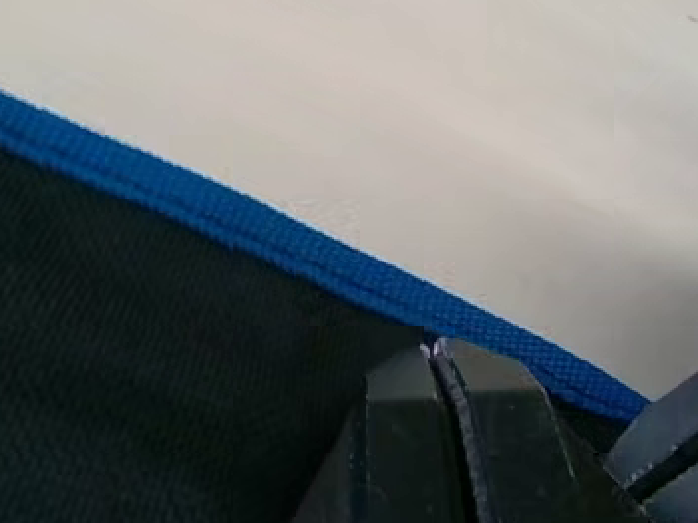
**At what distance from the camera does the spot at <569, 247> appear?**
That's 147 millimeters.

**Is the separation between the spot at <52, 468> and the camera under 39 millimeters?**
No.

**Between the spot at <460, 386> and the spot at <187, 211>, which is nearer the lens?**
The spot at <460, 386> sits closer.

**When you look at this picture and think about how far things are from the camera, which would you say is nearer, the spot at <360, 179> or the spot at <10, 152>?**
That would be the spot at <10, 152>.

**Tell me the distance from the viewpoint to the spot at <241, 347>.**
Maybe 95 millimeters.

